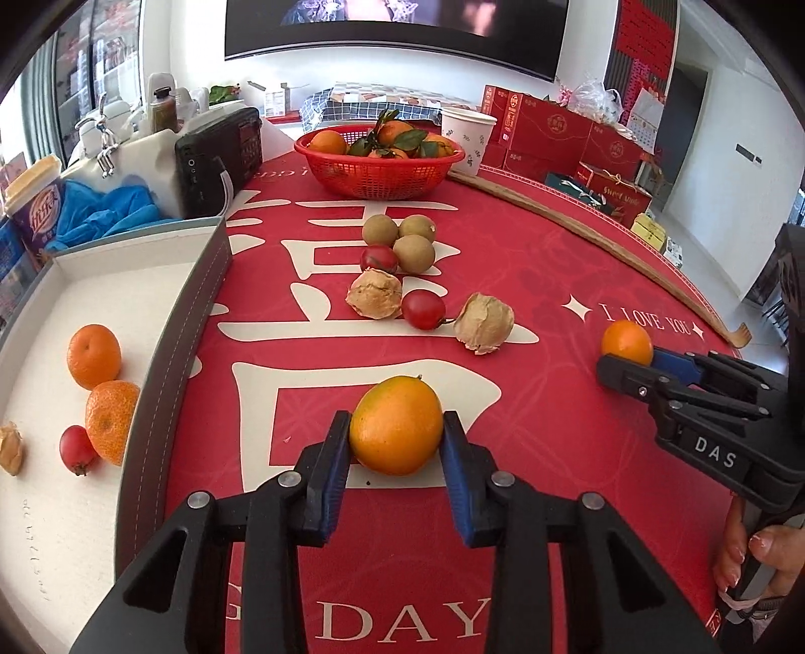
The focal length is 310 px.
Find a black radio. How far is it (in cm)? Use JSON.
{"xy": [230, 139], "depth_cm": 21.7}
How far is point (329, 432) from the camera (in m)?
0.101
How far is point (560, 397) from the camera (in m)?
0.147
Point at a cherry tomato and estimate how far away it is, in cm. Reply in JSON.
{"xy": [423, 307], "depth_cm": 15.5}
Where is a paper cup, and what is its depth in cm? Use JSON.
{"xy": [468, 128], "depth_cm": 29.1}
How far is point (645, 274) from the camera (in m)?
0.248
